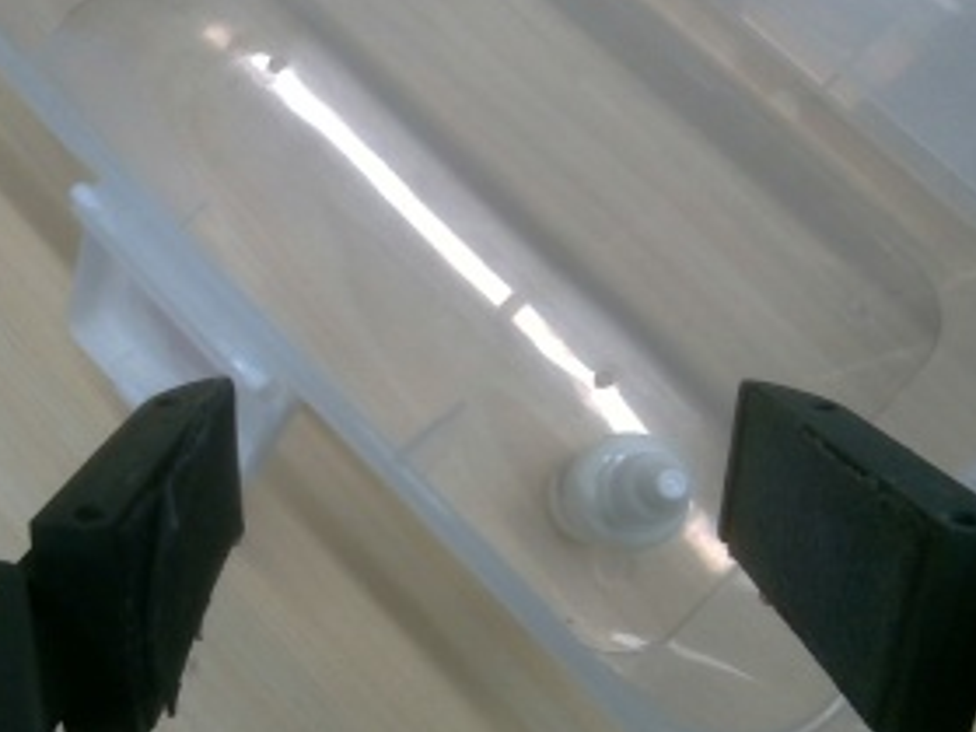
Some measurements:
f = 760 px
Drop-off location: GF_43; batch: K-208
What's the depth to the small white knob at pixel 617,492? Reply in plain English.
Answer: Maybe 0.248 m.
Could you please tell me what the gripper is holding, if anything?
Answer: Nothing
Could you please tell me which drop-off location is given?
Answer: The drop-off location is GF_43.
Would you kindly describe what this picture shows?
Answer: A clear plastic container with a small pale, stepped, nozzle-like piece inside sits on a light wood-grain surface, with two dark gripper jaws at the lower edges of the view.
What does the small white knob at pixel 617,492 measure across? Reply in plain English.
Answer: 0.044 m wide.
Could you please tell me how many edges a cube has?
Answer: Twelve edges
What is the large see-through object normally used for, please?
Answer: It is normally used for storing things.
